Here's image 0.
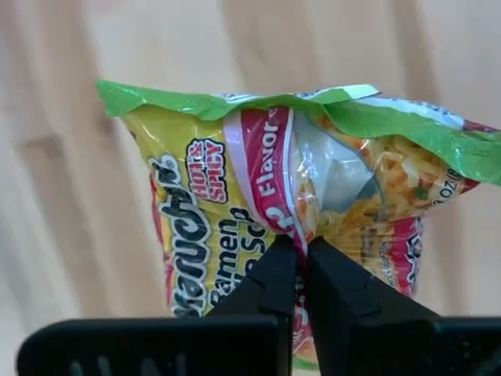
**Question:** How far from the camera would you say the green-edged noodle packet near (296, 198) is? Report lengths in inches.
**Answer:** 3.8 inches

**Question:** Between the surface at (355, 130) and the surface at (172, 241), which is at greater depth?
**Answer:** the surface at (172, 241)

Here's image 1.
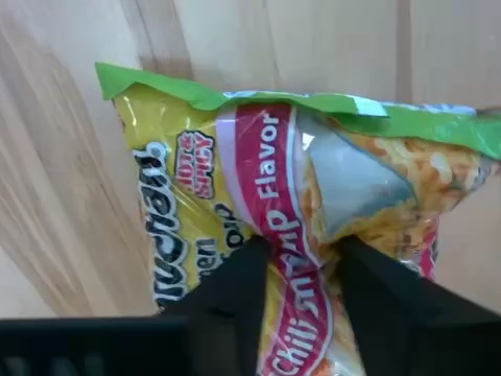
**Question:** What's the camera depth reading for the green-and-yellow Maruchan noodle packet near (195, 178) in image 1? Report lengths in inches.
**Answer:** 3.7 inches

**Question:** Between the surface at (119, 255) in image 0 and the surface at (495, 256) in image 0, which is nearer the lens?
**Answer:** the surface at (495, 256) in image 0

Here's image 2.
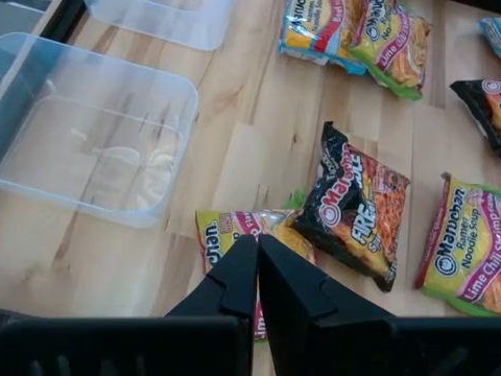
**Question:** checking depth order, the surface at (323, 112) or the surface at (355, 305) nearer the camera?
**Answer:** the surface at (355, 305)

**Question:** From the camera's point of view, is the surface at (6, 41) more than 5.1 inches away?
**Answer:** yes

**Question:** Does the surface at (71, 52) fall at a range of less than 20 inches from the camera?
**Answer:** yes

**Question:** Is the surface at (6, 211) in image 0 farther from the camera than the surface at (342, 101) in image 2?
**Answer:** no

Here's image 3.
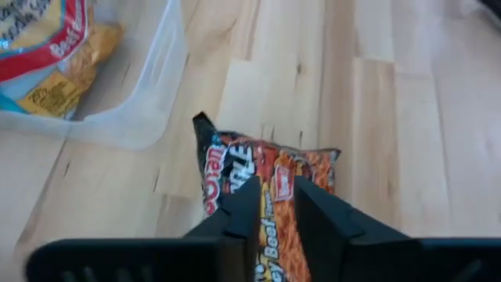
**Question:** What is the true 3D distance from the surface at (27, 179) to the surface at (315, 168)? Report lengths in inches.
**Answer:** 9.5 inches

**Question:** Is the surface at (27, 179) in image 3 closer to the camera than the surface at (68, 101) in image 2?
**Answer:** yes

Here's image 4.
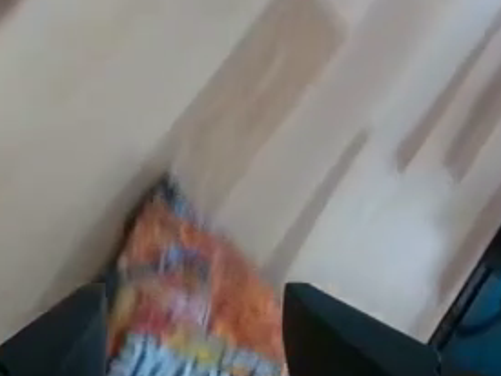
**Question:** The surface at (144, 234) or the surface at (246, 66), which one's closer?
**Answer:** the surface at (144, 234)

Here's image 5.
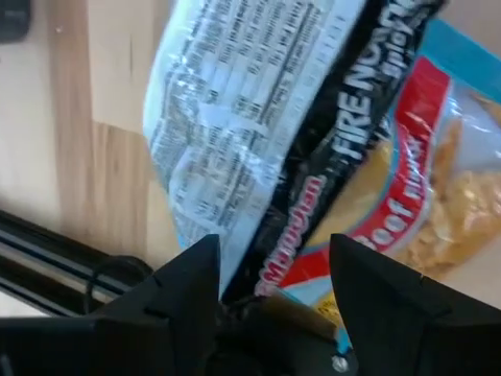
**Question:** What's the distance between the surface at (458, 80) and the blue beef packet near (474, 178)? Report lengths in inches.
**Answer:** 1.3 inches

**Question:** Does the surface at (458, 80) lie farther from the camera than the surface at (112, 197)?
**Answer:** no

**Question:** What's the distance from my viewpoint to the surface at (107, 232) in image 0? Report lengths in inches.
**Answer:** 9.4 inches

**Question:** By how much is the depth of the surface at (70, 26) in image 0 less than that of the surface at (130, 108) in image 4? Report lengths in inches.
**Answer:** 1.8 inches

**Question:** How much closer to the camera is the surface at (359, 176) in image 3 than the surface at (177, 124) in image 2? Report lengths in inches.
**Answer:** 6.4 inches

